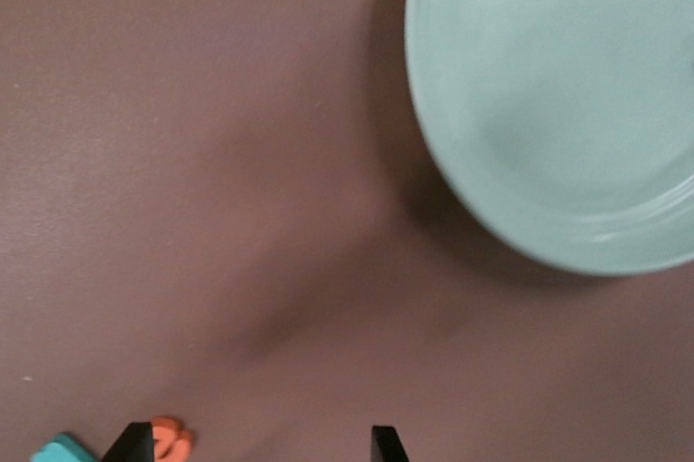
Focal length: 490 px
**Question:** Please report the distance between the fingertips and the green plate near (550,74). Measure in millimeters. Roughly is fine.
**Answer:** ~188 mm

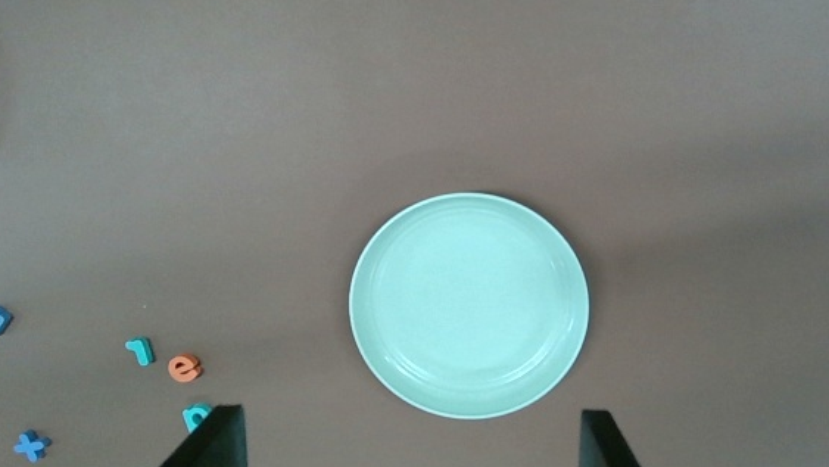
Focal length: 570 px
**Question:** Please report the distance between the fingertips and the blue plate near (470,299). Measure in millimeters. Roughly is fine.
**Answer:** ~327 mm

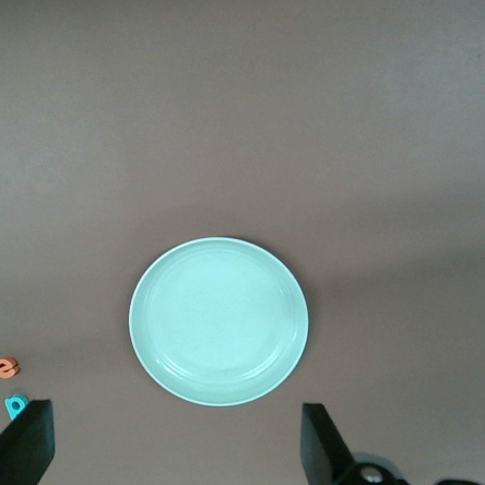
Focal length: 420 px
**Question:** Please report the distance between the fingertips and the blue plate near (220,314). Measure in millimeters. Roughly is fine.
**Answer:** ~322 mm

